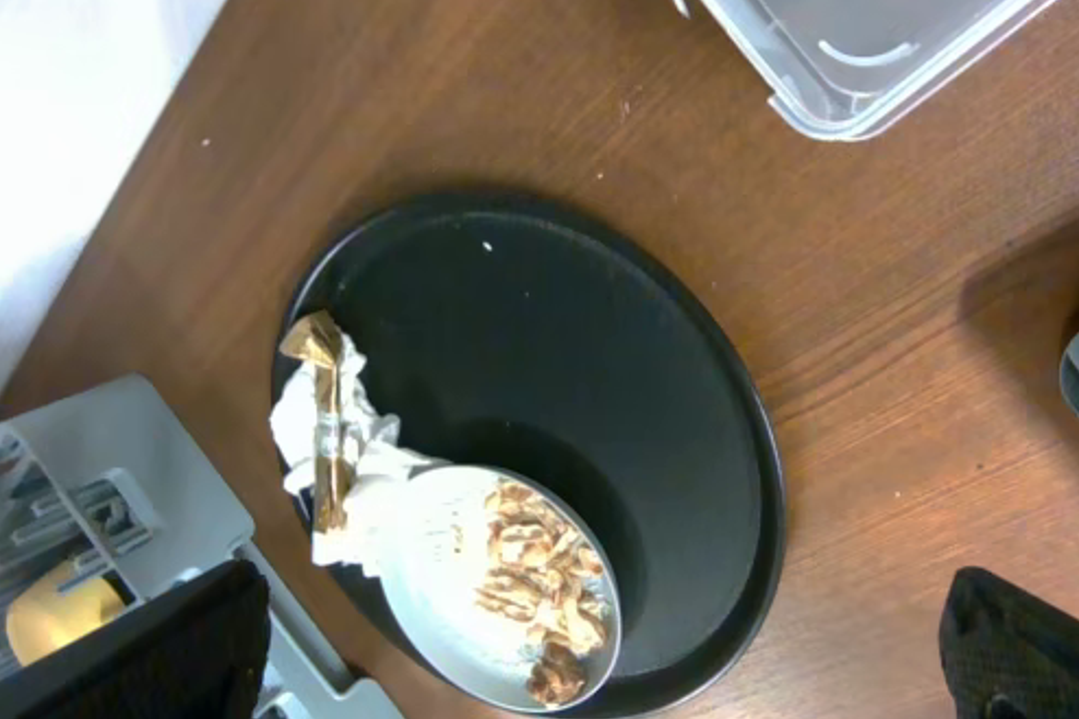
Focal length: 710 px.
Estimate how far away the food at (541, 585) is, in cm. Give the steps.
Actual size: about 12.2 cm
Edges: (490, 498), (582, 654)
Apparent size = sqrt((582 - 490)^2 + (654 - 498)^2) = 181 px
Distance from the camera = focal length * actual size / apparent size = 710 * 12.2 / 181 = 47.9 cm
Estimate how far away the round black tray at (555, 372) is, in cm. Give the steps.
Actual size: about 33.5 cm
Edges: (411, 200), (733, 663)
Apparent size = sqrt((733 - 411)^2 + (663 - 200)^2) = 564 px
Distance from the camera = focal length * actual size / apparent size = 710 * 33.5 / 564 = 42.2 cm
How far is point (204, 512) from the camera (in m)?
0.56
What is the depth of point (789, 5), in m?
0.32
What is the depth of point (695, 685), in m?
0.44
